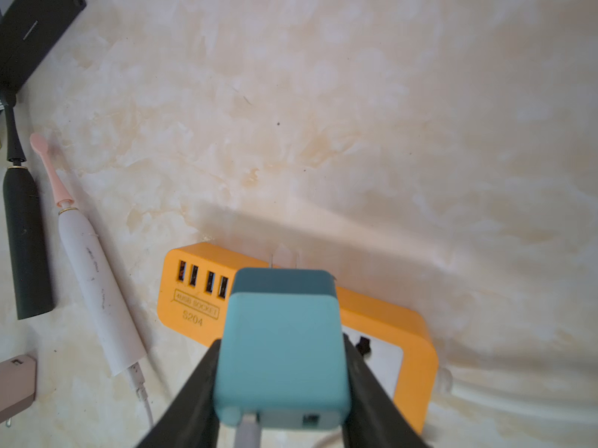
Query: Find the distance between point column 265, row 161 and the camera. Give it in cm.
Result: ~16.4 centimeters
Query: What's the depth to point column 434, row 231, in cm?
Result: ~14.0 centimeters
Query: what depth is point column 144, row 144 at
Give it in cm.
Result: ~19.0 centimeters
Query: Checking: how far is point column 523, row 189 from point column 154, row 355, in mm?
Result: ~260 millimeters
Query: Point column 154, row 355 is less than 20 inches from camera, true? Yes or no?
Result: Yes
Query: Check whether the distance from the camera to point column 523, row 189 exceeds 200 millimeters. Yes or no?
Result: No
